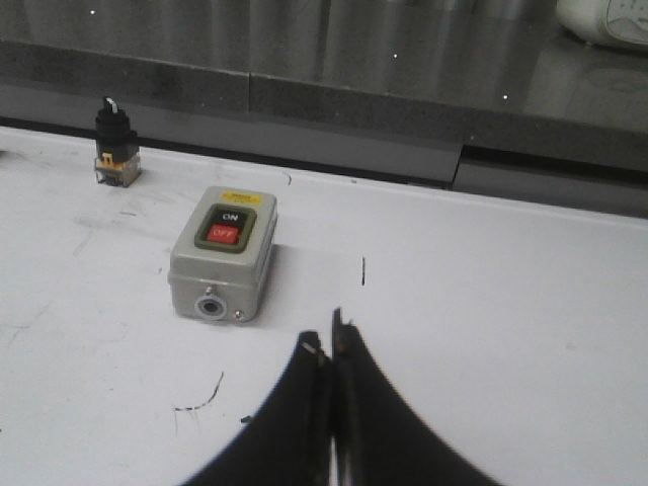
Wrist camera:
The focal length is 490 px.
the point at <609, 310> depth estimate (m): 0.386
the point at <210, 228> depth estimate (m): 0.328
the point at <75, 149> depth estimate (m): 0.509
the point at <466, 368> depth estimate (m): 0.319
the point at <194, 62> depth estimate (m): 0.485
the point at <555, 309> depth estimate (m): 0.380
